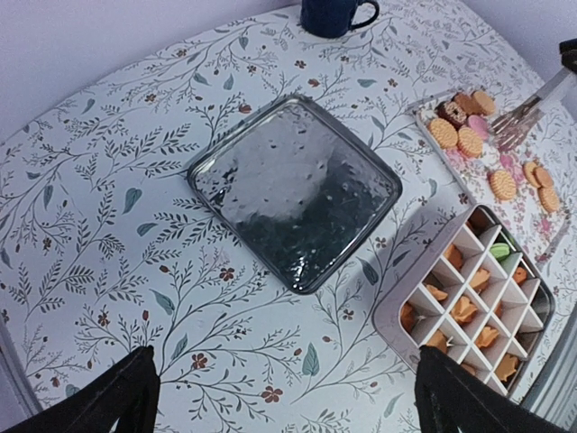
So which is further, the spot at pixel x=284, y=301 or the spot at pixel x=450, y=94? The spot at pixel x=450, y=94.
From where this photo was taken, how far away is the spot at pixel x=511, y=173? Around 38.9 centimetres.
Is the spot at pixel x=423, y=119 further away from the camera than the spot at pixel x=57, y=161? Yes.
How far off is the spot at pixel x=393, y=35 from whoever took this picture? Around 46.9 centimetres.
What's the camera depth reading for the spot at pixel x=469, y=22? Around 55.4 centimetres.
